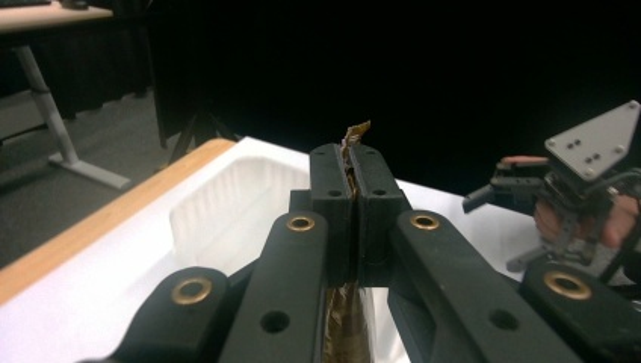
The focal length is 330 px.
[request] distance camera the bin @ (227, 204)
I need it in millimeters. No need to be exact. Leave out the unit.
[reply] 369
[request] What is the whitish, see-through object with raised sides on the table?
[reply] A plastic tray or container
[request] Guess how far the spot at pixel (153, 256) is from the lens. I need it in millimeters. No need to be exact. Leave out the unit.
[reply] 368
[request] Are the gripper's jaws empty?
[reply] No, they are pinching a shiny gold-brown item.
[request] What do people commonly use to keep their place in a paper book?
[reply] A bookmark
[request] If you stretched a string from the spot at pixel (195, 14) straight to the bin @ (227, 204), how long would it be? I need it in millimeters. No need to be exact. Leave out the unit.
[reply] 1169
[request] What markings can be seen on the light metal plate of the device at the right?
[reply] It has several small dark round holes or fasteners in it.
